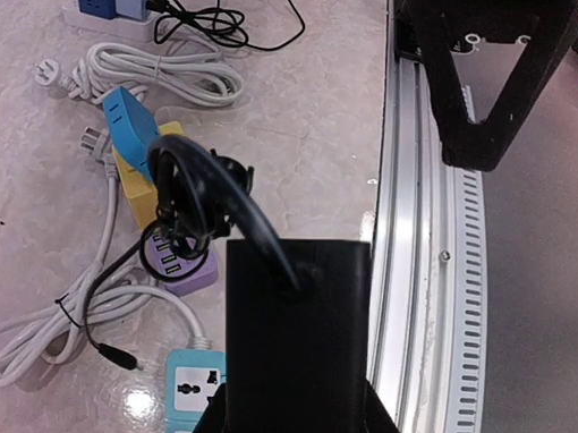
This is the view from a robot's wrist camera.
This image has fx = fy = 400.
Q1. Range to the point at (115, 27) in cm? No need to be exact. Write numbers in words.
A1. Forty-seven centimetres

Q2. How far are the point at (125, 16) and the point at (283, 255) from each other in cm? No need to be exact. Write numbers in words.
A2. Fifty-two centimetres

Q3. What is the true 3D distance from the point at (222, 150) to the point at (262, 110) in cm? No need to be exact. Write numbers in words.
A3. Seven centimetres

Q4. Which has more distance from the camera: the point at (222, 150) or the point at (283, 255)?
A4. The point at (222, 150)

